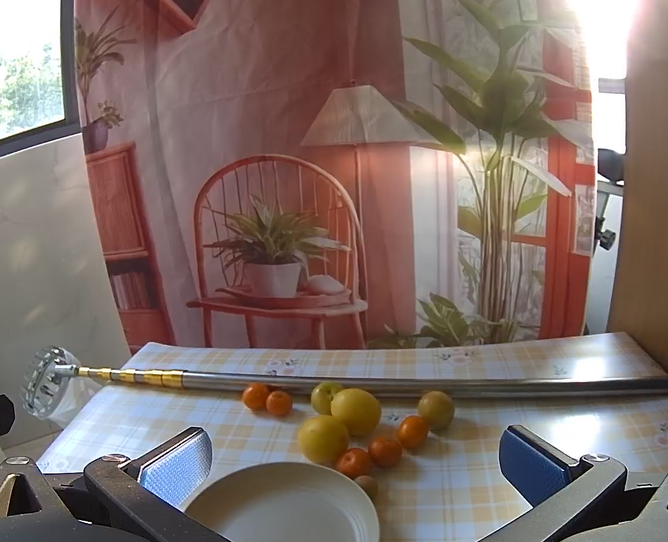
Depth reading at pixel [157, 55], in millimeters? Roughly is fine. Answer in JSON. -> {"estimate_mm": 948}
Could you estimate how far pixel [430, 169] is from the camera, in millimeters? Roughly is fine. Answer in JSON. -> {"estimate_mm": 899}
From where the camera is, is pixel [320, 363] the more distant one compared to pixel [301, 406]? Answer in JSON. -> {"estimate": true}
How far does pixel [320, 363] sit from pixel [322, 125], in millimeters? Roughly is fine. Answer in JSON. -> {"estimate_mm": 507}
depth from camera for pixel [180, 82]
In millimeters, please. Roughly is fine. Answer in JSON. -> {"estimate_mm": 960}
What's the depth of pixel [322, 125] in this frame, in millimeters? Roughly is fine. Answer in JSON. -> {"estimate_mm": 921}
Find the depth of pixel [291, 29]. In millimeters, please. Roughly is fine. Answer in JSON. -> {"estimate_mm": 862}
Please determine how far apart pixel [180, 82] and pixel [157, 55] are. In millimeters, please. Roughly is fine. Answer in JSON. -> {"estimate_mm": 107}
